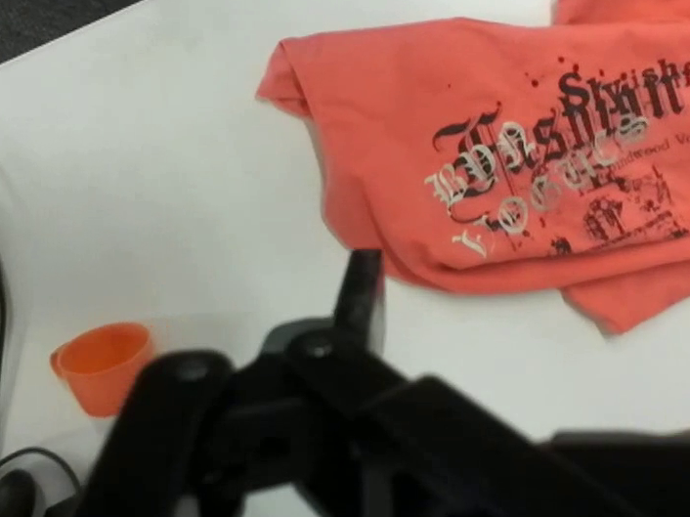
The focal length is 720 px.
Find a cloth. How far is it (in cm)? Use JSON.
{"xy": [599, 155], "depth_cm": 51.7}
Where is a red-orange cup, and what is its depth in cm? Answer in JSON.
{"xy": [100, 361], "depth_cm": 48.7}
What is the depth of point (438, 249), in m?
0.503
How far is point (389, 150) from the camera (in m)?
0.497
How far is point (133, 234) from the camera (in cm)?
50.5
